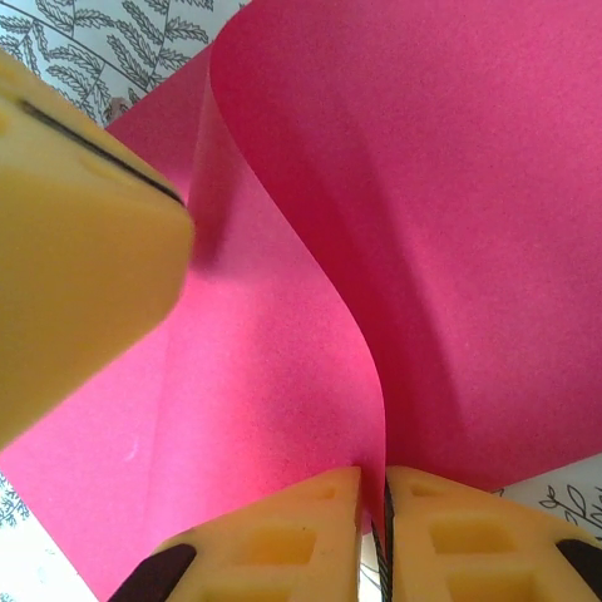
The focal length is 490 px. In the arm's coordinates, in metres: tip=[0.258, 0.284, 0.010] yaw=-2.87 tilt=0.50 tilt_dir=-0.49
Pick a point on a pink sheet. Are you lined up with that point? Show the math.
Pink sheet: pixel (519, 187)
Going straight down, the gripper lands at: (374, 487)
Error right in the picture ≈ 0.026 m
Error up in the picture ≈ 0.054 m
Picture right, in the arm's axes = (cos(yaw), sin(yaw)) = (cos(-2.87), sin(-2.87)) = (-0.963, -0.268)
Picture up, in the arm's axes = (-sin(yaw), cos(yaw)) = (0.268, -0.963)
Move = error right × picture right + error up × picture up = 0.026 × (-0.963, -0.268) + 0.054 × (0.268, -0.963) = (-0.011, -0.059) m
Goal = tip + move = (0.258, 0.284) + (-0.011, -0.059) = (0.247, 0.225) m
Length of the move = √((-0.011)² + (-0.059)²) = 0.060 m
Lined up (within 0.02 m)? 0.060 ≥ 0.02, so no
